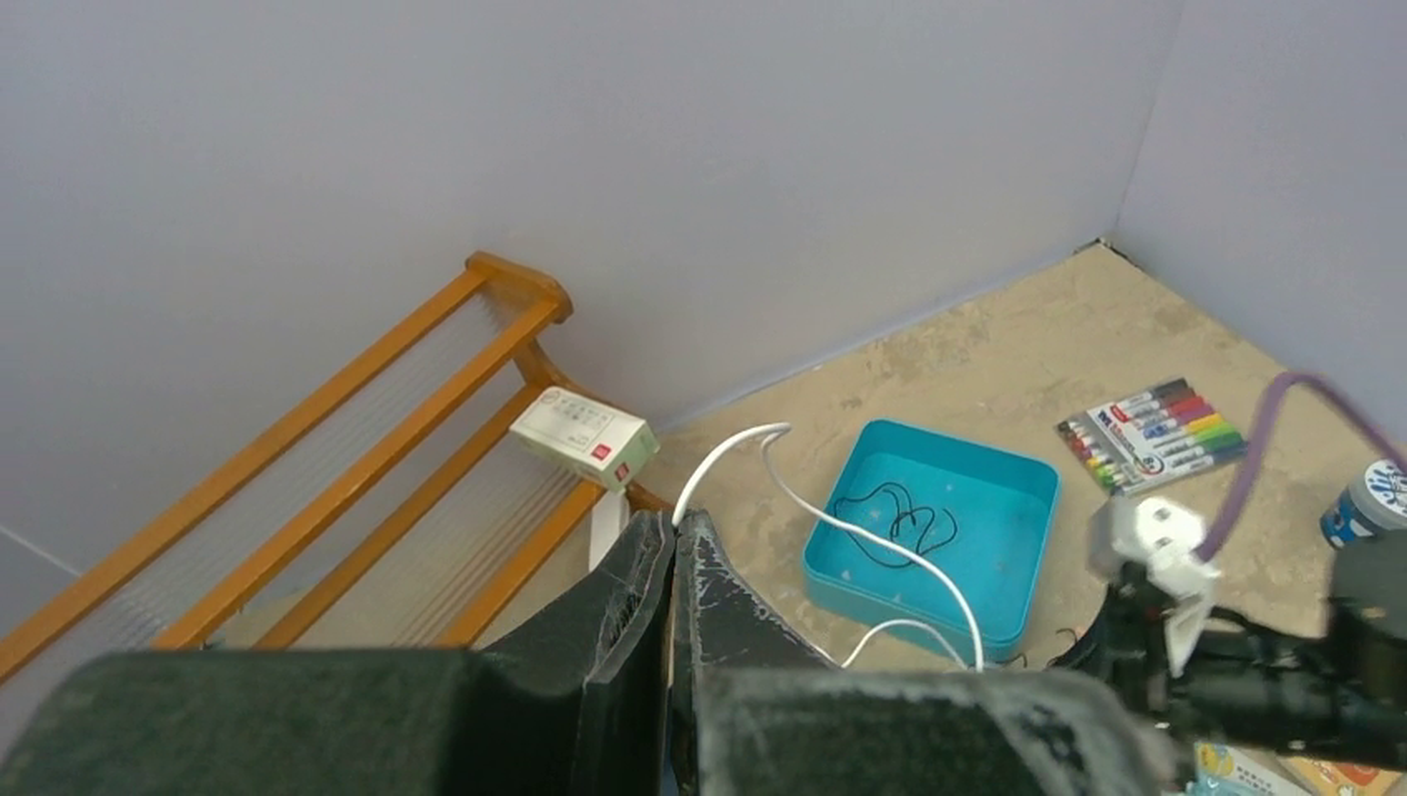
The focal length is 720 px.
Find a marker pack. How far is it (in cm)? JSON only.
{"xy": [1150, 438], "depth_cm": 68.5}
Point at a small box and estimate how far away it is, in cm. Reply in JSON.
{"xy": [578, 431], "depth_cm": 56.9}
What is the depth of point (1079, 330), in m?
0.807
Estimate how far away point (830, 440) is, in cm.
76.5
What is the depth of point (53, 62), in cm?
40.6
